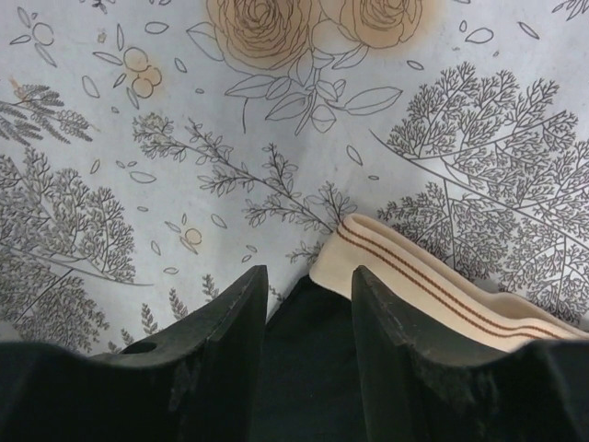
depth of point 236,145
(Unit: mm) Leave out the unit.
156

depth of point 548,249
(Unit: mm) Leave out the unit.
149

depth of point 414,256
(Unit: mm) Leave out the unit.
151

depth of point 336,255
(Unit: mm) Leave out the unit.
151

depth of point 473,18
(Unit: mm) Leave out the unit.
128

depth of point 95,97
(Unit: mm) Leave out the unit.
158

